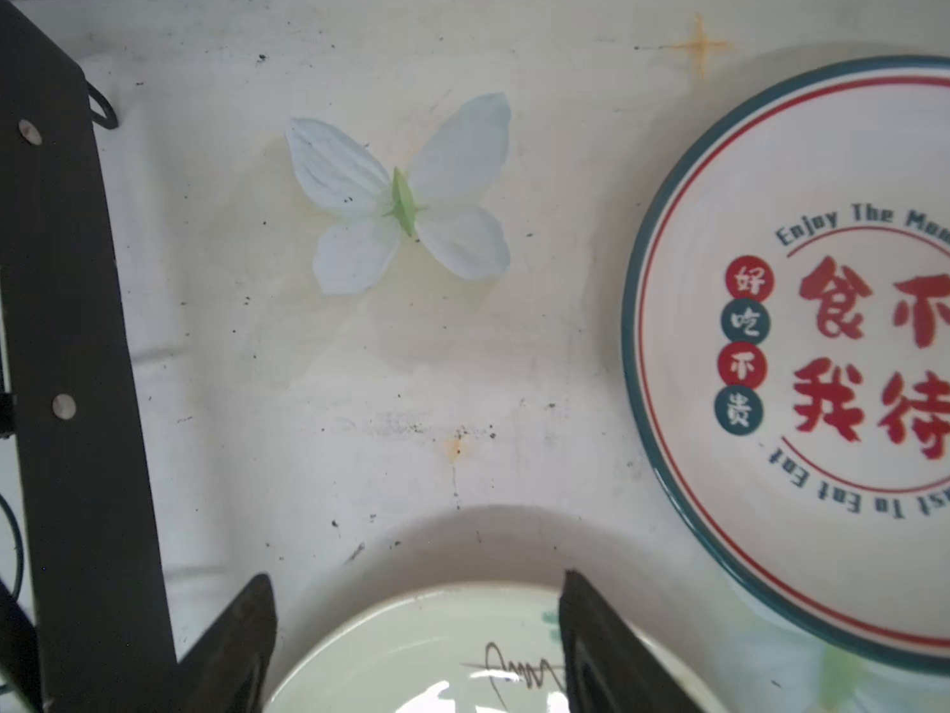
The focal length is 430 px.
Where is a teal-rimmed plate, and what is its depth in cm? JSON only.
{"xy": [850, 357], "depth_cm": 16.7}
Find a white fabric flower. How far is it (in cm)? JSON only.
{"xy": [398, 199], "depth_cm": 19.6}
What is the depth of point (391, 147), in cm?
19.9
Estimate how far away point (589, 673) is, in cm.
7.5
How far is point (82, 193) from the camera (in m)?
0.174
